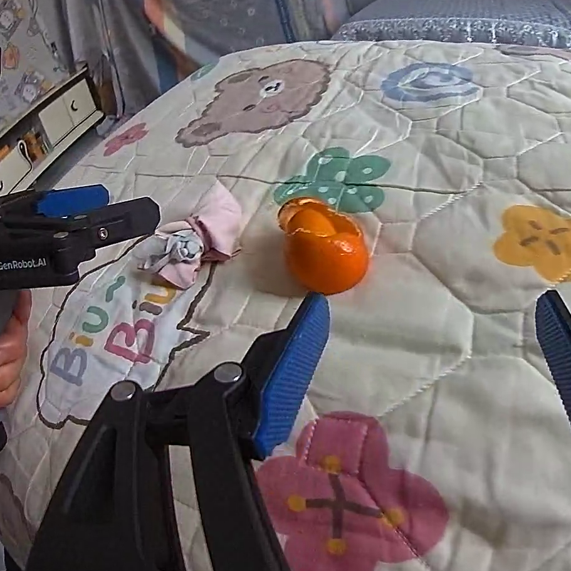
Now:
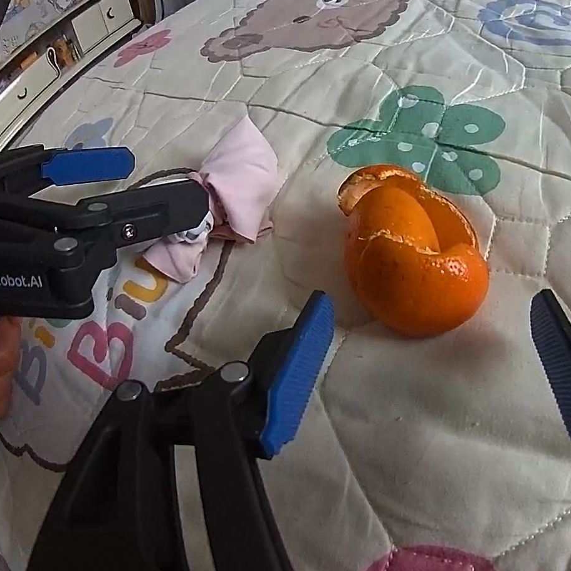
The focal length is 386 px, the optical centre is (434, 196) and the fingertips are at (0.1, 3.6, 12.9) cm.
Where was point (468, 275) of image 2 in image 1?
[353, 250]
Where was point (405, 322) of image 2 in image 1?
[319, 284]
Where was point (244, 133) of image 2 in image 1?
[216, 191]
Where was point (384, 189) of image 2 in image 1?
[305, 211]
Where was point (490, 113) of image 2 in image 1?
[381, 158]
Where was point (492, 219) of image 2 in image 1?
[378, 224]
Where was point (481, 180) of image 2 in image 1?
[372, 201]
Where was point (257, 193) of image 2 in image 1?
[230, 227]
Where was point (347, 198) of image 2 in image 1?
[283, 219]
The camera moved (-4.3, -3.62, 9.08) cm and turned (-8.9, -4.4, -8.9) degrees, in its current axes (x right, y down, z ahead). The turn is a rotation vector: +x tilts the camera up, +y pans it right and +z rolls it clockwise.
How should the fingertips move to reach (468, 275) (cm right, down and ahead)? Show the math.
Same point in image 1: (353, 250)
Lens distortion: small
With the camera's turn undone = (353, 250) rotated by (8.9, 4.4, 8.9) degrees = (381, 179)
Disparity in y = 179 - 275 = -96 px
Pixels from centre = 179 - 196 = -17 px
Depth = (focal length × move down - pixels from centre × move ahead) / disparity = (386 × (-3.62) - (-17) × 9.08) / (-96) = (-1397.32 - (-154.36)) / (-96) = -1242.96 / (-96) = 12.9 cm
Right of the camera = (x - centre x) × depth / focal length = (468 - 434) × 12.9 / 386 = 1.1 cm
Down from the camera = (y - centre y) × depth / focal length = (275 - 196) × 12.9 / 386 = 2.6 cm
From the fingertips = (right, down, depth) - fingertips = (1.1, 2.6, 12.9) - (0.1, 3.6, 12.9) = (1.0, -1.0, 0.0) cm
Would closing now pinch that exact spot? yes
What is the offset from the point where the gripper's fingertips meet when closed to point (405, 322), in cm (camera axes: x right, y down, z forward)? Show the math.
Same point in image 1: (319, 284)
Lens distortion: small
With the camera's turn undone = (319, 284) rotated by (8.9, 4.4, 8.9) degrees = (345, 206)
Disparity in y = 206 - 322 = -116 px
Pixels from centre = 206 - 196 = 10 px
Depth = (focal length × move down - pixels from centre × move ahead) / disparity = (386 × (-3.62) - 10 × 9.08) / (-116) = (-1397.32 - 90.8) / (-116) = -1488.12 / (-116) = 12.8 cm
Right of the camera = (x - centre x) × depth / focal length = (405 - 434) × 12.8 / 386 = -1.0 cm
Down from the camera = (y - centre y) × depth / focal length = (322 - 196) × 12.8 / 386 = 4.2 cm
From the fingertips = (right, down, depth) - fingertips = (-1.0, 4.2, 12.8) - (0.1, 3.6, 12.9) = (-1.1, 0.6, -0.1) cm
Would closing now pinch that exact spot? yes
